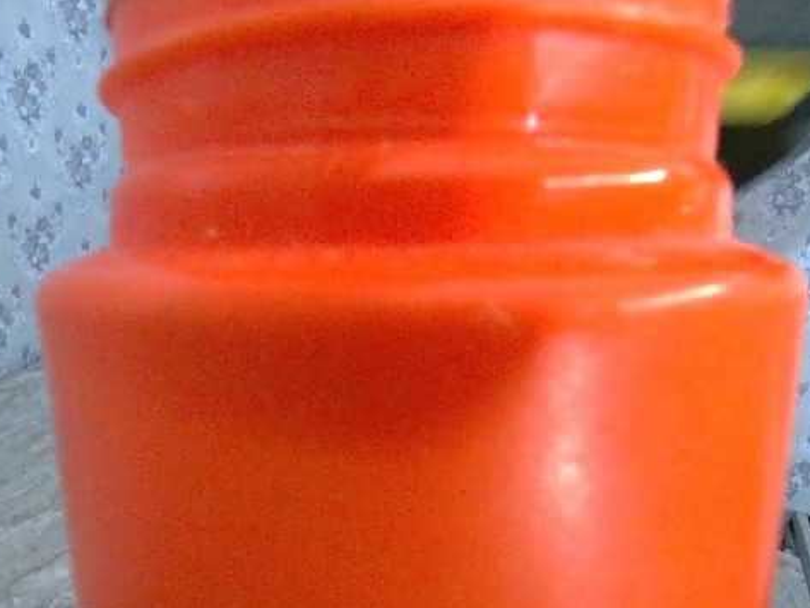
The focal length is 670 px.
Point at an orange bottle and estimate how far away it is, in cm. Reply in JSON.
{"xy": [420, 358], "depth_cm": 4.1}
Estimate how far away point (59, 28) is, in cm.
55.2
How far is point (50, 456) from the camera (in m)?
0.52
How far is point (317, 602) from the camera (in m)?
0.04
